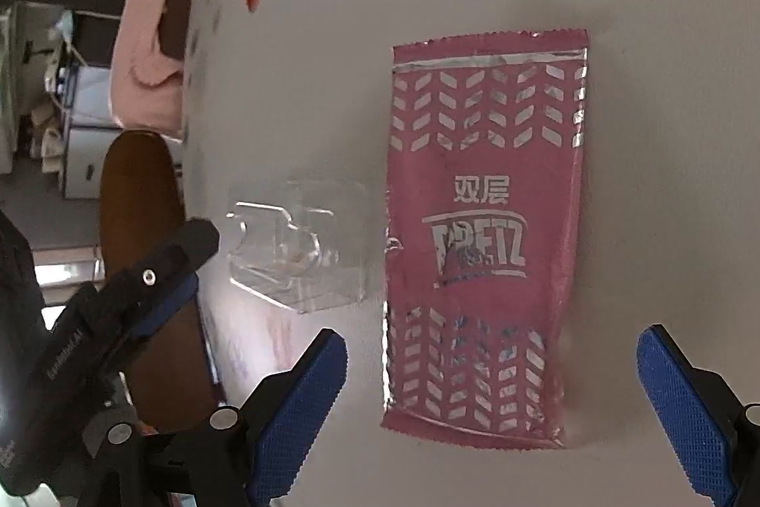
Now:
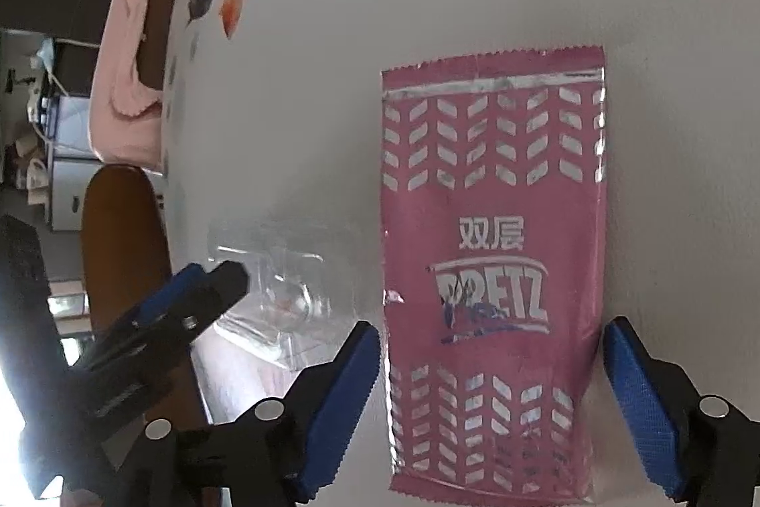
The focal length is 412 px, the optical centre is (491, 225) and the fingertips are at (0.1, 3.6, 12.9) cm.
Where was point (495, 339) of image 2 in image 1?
[480, 283]
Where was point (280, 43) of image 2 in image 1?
[302, 19]
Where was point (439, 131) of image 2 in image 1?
[441, 100]
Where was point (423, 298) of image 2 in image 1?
[420, 246]
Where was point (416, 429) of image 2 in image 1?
[408, 367]
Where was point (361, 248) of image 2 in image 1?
[368, 203]
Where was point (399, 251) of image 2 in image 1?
[401, 204]
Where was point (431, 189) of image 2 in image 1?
[432, 150]
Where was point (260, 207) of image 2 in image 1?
[278, 169]
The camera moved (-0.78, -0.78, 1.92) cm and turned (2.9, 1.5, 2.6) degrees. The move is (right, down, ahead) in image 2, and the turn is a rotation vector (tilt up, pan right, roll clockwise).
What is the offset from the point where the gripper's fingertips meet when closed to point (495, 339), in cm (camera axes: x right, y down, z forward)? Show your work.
Match in image 1: (480, 283)
Lens distortion: too large to triangulate
Depth by eye ≈ 12.6 cm
Right of the camera = (x − centre x) × depth / focal length = (495 − 491) × 12.6 / 412 = 0.1 cm
Down from the camera = (y − centre y) × depth / focal length = (339 − 225) × 12.6 / 412 = 3.5 cm
From the fingertips = (right, down, depth) − fingertips = (0.1, 3.5, 12.6) − (0.1, 3.6, 12.9) = (0.0, -0.1, -0.3) cm
Between the fingers? yes
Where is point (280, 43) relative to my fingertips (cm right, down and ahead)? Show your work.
Match in image 1: (302, 19)
Lens distortion: too large to triangulate
Depth by eye ≈ 20.6 cm
Right of the camera ≈ -12.7 cm
Down from the camera ≈ -10.9 cm
From the fingertips = (right, down, depth) − fingertips = (-12.7, -10.9, 20.6) − (0.1, 3.6, 12.9) = (-12.8, -14.5, 7.7) cm
Between the fingers? no
